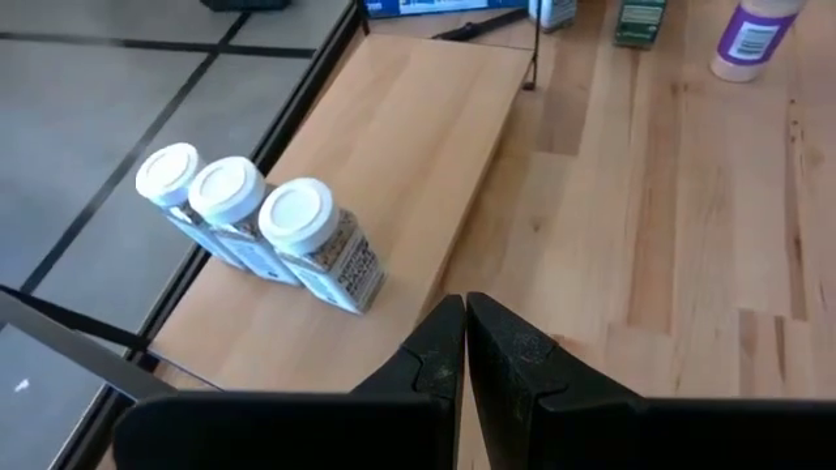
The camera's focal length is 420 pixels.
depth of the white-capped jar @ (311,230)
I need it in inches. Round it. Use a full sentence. The z-distance from the camera to the white-capped jar @ (311,230) is 9in.
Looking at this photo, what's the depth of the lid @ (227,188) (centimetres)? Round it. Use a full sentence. The camera is separated from the lid @ (227,188) by 26cm.
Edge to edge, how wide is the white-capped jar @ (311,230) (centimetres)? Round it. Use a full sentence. The white-capped jar @ (311,230) is approximately 5cm in width.
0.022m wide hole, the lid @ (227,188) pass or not No.
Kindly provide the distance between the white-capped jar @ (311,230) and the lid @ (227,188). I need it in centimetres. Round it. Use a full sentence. The real-world distance between the white-capped jar @ (311,230) and the lid @ (227,188) is approximately 7cm.
